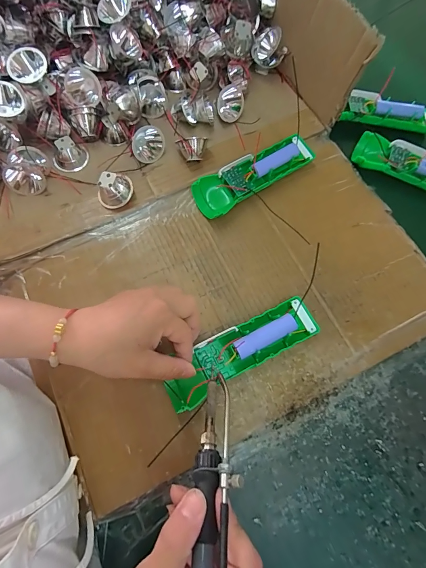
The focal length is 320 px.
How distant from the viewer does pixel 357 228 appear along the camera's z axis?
0.378 m

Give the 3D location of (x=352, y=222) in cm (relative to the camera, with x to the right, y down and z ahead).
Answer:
(16.1, -7.4, 38.1)

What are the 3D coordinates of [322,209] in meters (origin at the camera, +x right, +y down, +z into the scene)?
(0.130, -0.092, 0.388)

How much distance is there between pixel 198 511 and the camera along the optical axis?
22.2 cm

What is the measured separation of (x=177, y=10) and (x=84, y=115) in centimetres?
17.2

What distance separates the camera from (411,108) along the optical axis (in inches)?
16.00

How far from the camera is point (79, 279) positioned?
34.9 cm

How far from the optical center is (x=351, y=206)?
38.6 cm

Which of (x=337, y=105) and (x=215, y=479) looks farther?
(x=337, y=105)

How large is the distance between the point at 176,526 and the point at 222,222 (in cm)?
28.1

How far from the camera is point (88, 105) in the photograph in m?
0.355

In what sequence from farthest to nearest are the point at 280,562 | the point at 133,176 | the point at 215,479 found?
the point at 133,176 > the point at 280,562 > the point at 215,479

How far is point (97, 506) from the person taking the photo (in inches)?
11.54

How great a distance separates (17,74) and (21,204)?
0.141 metres

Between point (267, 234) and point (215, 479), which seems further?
point (267, 234)

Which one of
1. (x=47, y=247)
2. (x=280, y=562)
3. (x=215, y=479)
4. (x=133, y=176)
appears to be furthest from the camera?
(x=133, y=176)

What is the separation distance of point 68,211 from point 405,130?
439 millimetres

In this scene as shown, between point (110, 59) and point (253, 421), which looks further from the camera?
point (110, 59)

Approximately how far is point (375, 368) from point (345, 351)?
3.1 cm

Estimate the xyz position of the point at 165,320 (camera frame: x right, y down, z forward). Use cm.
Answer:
(-4.0, 2.7, 26.2)

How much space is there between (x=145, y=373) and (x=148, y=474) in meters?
0.100

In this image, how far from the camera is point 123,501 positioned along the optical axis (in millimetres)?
298

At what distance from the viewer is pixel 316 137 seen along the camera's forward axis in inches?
16.13
